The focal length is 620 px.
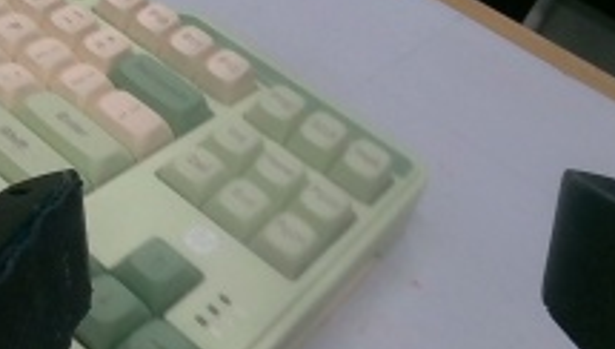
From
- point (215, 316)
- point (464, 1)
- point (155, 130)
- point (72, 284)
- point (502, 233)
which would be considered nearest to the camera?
point (72, 284)

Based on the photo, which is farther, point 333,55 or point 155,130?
point 333,55

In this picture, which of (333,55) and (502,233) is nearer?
(502,233)

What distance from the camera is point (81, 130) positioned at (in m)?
0.197

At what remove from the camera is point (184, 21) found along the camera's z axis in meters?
0.269

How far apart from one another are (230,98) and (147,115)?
0.036 metres

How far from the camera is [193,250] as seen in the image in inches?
7.24

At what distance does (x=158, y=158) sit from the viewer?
0.207m

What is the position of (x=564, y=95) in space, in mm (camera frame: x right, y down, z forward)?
(162, -50, 404)

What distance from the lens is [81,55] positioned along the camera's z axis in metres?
0.228

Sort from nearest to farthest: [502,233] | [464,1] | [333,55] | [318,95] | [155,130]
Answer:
[155,130], [318,95], [502,233], [333,55], [464,1]

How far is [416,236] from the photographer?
10.33 inches

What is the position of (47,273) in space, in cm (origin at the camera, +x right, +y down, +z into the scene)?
(-3.5, 1.3, 8.0)

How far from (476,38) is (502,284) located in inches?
8.80

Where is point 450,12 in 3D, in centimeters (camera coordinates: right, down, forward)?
(9.9, -11.4, 44.7)

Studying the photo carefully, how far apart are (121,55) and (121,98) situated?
2.4 cm

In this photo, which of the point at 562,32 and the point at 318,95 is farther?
the point at 562,32

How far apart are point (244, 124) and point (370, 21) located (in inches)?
8.07

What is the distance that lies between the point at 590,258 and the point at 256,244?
0.115 meters

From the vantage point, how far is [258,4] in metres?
0.369

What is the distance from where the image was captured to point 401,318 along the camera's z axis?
22.6 centimetres

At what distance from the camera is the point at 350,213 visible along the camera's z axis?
0.679 ft

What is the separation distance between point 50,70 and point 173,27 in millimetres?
53
